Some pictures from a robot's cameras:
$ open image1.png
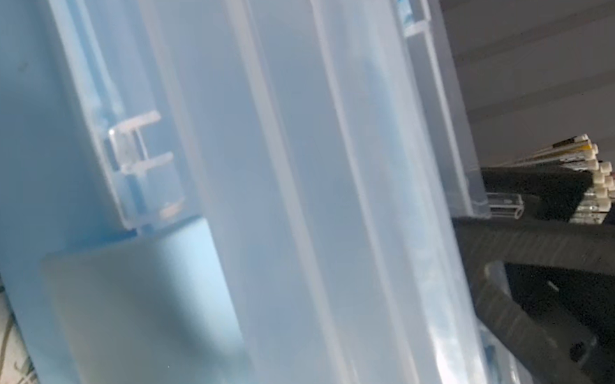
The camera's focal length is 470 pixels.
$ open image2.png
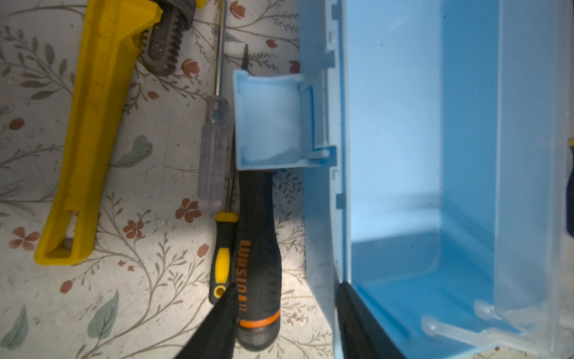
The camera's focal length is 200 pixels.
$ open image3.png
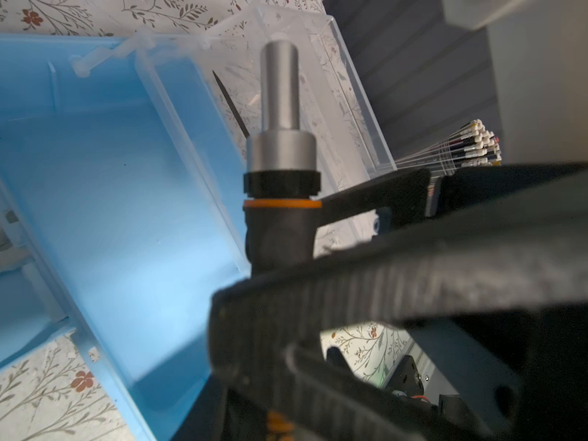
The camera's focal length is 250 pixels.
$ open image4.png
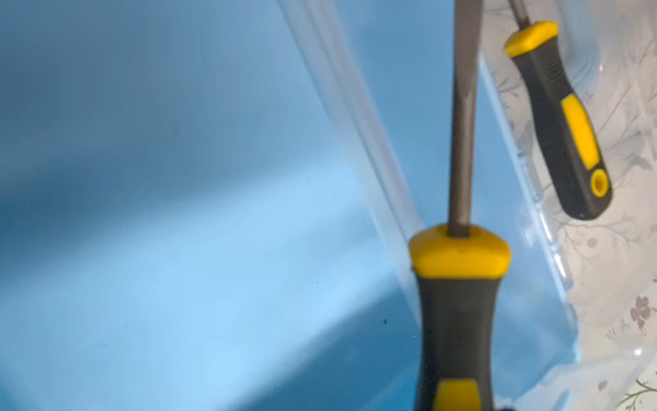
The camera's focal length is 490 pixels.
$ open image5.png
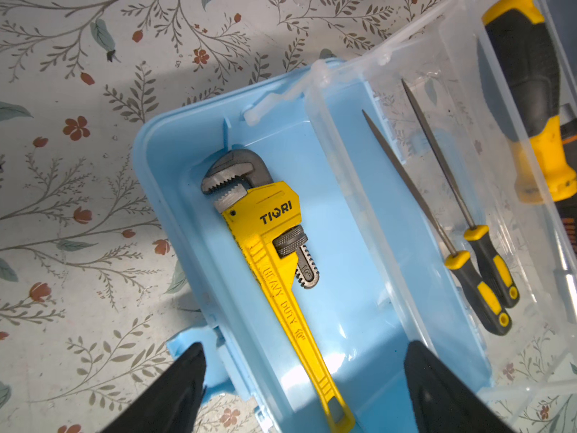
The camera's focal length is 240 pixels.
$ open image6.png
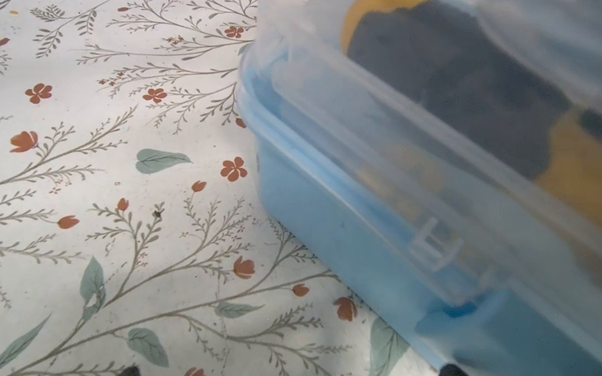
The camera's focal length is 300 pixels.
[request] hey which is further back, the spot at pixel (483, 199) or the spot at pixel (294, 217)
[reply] The spot at pixel (294, 217).
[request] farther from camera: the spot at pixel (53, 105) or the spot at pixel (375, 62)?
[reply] The spot at pixel (53, 105).
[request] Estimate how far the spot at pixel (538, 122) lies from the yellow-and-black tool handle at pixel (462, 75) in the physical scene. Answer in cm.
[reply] 2 centimetres.
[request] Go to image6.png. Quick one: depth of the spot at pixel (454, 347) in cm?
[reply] 9 centimetres.
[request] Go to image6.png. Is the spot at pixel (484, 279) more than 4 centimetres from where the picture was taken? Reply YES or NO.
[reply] YES.
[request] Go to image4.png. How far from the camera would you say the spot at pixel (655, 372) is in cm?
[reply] 29 centimetres.
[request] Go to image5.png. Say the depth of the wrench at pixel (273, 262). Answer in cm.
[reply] 20 centimetres.
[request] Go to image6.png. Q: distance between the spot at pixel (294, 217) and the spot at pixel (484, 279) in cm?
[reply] 9 centimetres.
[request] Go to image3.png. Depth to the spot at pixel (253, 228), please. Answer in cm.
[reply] 7 centimetres.
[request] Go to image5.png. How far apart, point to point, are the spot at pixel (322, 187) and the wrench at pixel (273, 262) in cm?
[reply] 8 centimetres.
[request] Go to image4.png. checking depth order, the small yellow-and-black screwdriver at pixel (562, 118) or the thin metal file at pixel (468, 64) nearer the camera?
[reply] The thin metal file.
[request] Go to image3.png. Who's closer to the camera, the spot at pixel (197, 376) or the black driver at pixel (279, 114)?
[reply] The black driver at pixel (279, 114).
